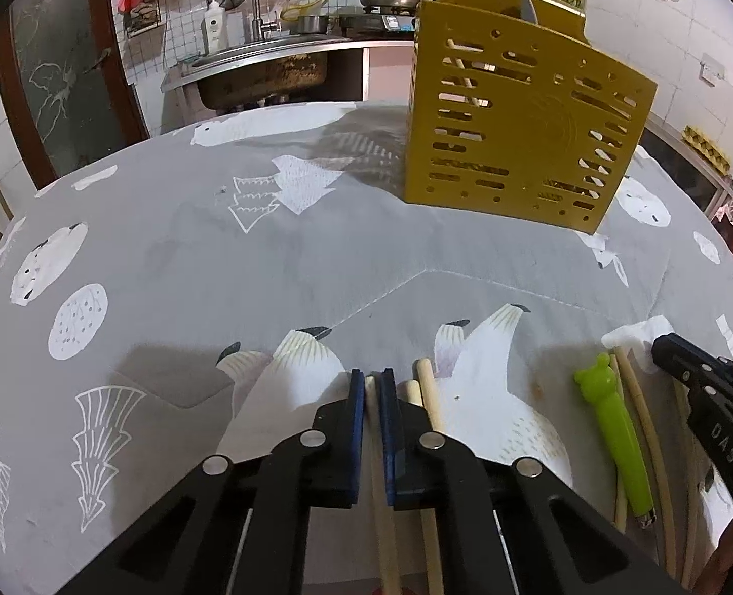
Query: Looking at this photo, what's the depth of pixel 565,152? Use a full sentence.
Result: Pixel 565,152 sits 14.7 centimeters from the camera.
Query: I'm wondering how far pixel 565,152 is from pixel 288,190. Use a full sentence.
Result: distance from pixel 288,190 to pixel 565,152 is roughly 18.2 centimeters
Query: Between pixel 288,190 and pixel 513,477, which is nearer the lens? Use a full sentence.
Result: Between pixel 513,477 and pixel 288,190, the one closer to the camera is pixel 513,477.
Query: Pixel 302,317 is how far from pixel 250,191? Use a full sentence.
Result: From pixel 250,191 to pixel 302,317 it is 11.4 centimeters.
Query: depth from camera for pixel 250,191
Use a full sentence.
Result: Pixel 250,191 has a depth from the camera of 20.1 centimeters.
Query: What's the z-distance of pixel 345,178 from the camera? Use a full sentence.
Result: From the viewpoint of this photo, pixel 345,178 is 20.9 centimeters away.
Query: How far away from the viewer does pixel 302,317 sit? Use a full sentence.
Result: From the lens, pixel 302,317 is about 14.3 centimeters away.
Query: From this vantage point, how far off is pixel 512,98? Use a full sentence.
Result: The range from the camera to pixel 512,98 is 13.0 centimeters.
